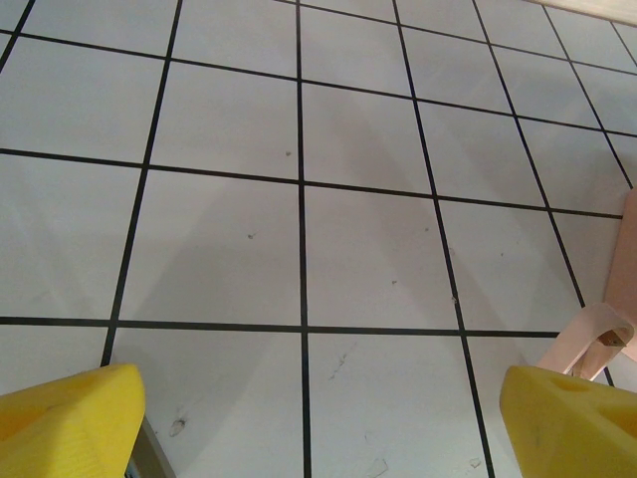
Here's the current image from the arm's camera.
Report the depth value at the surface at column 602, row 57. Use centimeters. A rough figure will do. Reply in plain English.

Relative to the camera, the surface at column 602, row 57 sits at a depth of 44 cm.

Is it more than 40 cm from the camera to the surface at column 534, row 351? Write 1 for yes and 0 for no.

0

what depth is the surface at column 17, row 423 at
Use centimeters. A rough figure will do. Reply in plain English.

The surface at column 17, row 423 has a depth from the camera of 7 cm.

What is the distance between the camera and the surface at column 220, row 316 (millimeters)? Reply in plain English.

From the lens, the surface at column 220, row 316 is about 214 mm away.

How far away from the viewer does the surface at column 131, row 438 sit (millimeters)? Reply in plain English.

Along the camera's viewing axis, the surface at column 131, row 438 is 90 mm out.

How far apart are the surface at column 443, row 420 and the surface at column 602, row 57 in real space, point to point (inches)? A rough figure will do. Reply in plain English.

Taking depth into account, the surface at column 443, row 420 and the surface at column 602, row 57 are 18 in apart.

